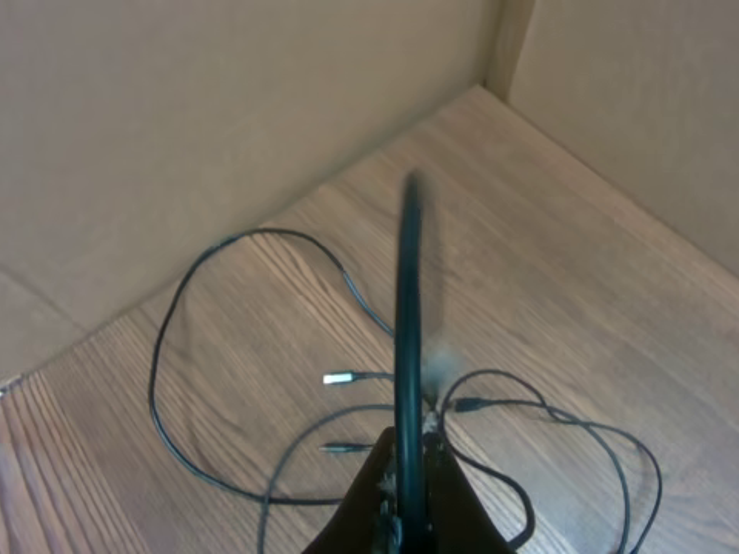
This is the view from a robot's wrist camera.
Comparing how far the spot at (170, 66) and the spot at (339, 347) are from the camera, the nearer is the spot at (170, 66).
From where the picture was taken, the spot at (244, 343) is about 55.5 cm away.
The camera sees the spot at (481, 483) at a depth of 47.5 cm.
